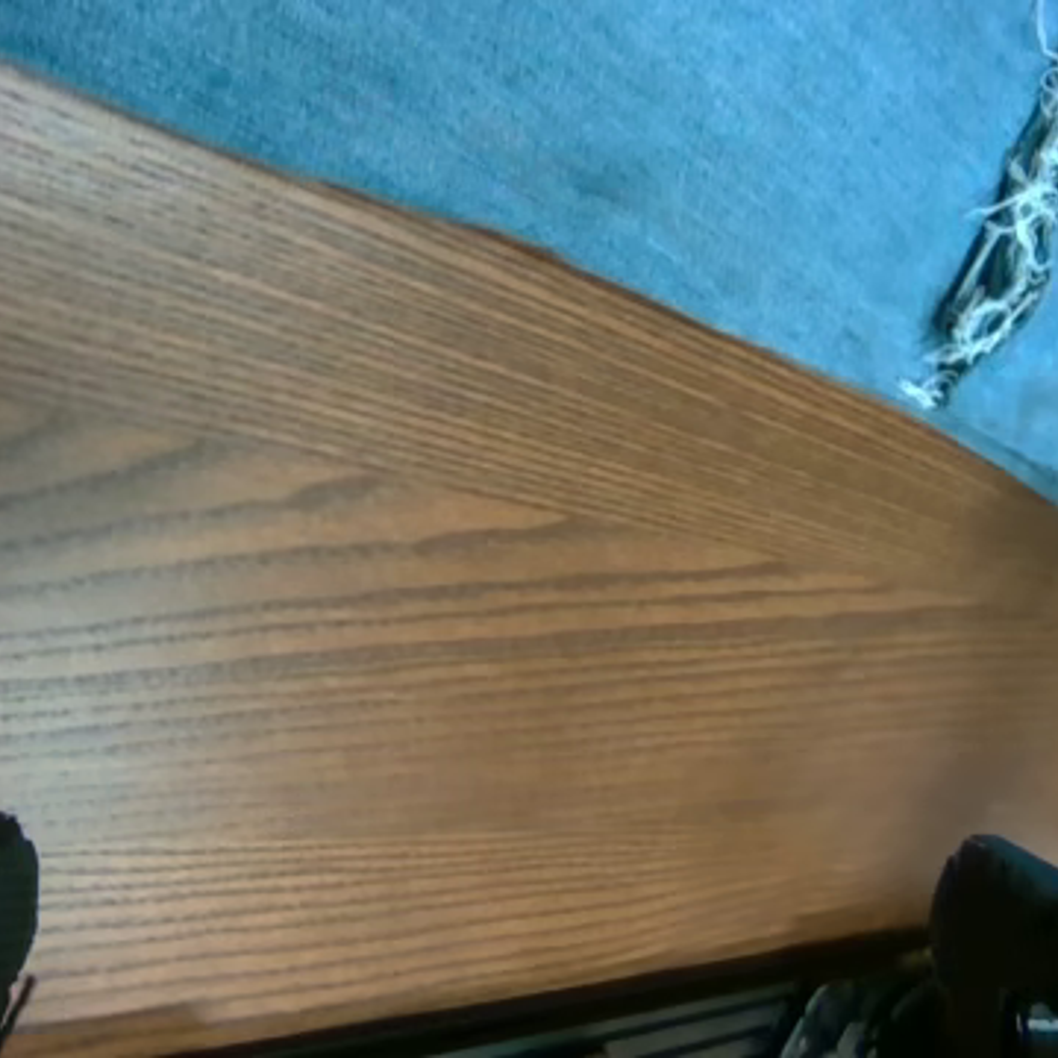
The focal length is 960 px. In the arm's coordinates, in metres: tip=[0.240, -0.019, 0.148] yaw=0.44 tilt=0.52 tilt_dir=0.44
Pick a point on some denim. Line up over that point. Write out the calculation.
Denim: at (739, 148)
Going straight down, the gripper lands at: (143, 405)
Offset right in the image ≈ 0.172 m
Offset up in the image ≈ 0.051 m
Image right, in the arm's axes = (cos(yaw), sin(yaw)) = (cos(0.44), sin(0.44)) = (0.905, 0.426)
Image up, in the arm's axes = (-sin(yaw), cos(yaw)) = (-0.426, 0.905)
Move = offset right × image right + offset up × image up = 0.172 × (0.905, 0.426) + 0.051 × (-0.426, 0.905) = (0.134, 0.119) m
New position = tip + move = (0.240, -0.019) + (0.134, 0.119) = (0.374, 0.100) m
Distance to move = √(0.134² + 0.119²) = 0.179 m
Lined up before moving (within 0.02 m)? 0.179 ≥ 0.02, so no
